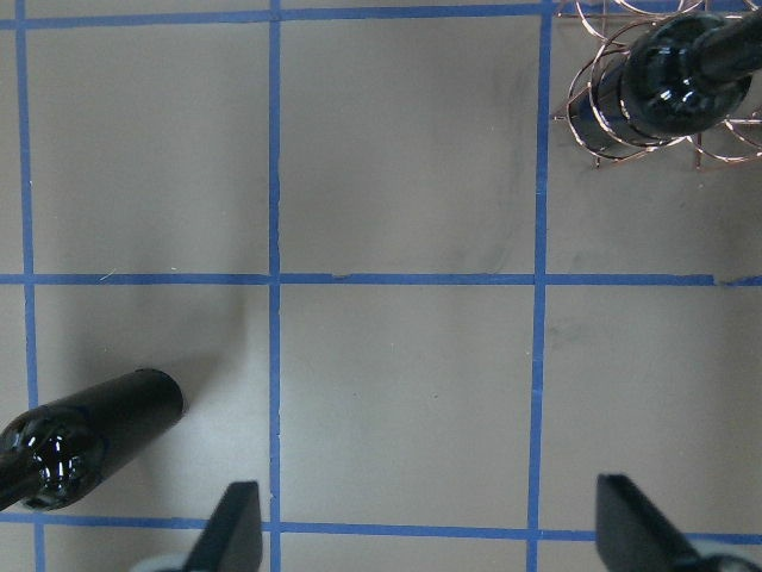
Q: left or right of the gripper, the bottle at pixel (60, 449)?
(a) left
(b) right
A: (a)
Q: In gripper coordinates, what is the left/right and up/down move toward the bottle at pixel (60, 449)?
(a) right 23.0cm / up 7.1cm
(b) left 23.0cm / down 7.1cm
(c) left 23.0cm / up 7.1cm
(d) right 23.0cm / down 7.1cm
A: (b)
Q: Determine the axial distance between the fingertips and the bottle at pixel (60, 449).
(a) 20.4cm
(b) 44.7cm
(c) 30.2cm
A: (a)
